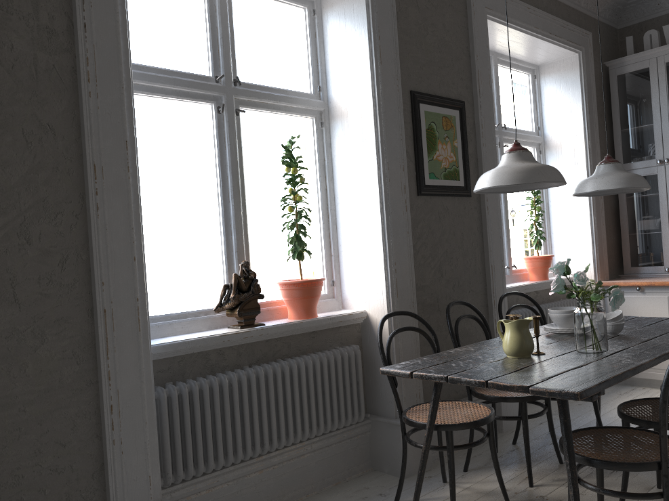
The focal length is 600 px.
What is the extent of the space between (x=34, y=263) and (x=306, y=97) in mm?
1875

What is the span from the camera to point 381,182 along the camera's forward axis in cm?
328

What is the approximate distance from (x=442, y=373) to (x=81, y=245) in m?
1.45

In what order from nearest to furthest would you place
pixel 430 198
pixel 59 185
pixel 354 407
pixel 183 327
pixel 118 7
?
pixel 59 185 → pixel 118 7 → pixel 183 327 → pixel 354 407 → pixel 430 198

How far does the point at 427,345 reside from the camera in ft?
11.4

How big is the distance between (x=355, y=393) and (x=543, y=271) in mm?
2291

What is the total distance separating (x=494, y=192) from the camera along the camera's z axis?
8.77ft

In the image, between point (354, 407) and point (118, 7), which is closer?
point (118, 7)

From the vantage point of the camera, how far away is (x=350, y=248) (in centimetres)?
347

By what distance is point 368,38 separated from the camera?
3281 mm

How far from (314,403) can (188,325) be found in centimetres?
74

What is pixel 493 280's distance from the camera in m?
3.90

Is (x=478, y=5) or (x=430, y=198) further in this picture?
(x=478, y=5)

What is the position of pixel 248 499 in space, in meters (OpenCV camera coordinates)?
(-0.41, 1.19, 2.86)

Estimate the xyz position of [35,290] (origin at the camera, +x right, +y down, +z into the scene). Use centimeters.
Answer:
(-103, 14, 212)

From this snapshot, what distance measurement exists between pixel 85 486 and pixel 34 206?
1.02 m

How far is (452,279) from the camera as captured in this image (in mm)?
3667

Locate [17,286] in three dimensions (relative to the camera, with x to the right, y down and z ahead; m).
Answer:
(-1.08, 0.12, 2.08)

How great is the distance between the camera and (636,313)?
4688 mm

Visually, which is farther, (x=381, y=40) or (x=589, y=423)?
(x=589, y=423)

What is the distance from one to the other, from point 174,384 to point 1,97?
4.34ft

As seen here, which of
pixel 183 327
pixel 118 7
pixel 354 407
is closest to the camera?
pixel 118 7

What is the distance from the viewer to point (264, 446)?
2845mm
